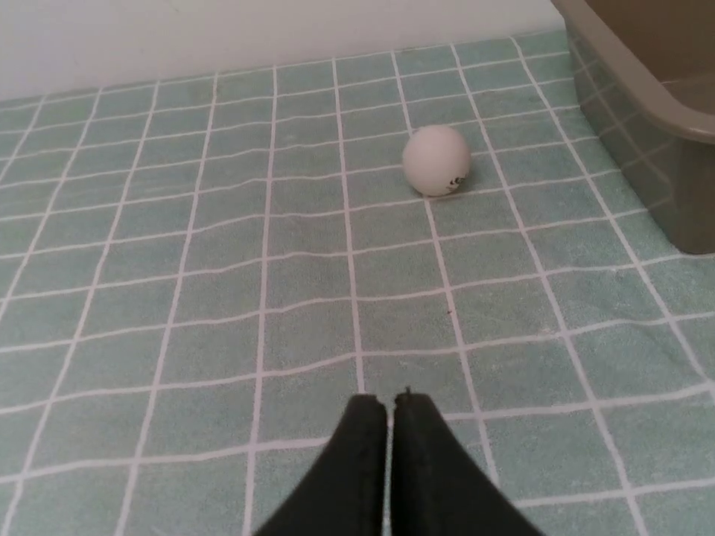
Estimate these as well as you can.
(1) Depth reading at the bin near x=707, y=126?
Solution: 261 mm.
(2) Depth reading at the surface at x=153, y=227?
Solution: 413 mm.
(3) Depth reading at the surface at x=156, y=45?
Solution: 556 mm.
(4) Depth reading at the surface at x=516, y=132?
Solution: 445 mm.
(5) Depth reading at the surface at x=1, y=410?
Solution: 315 mm.
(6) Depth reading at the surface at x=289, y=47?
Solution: 562 mm.
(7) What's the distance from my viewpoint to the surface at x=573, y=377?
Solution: 291 mm.
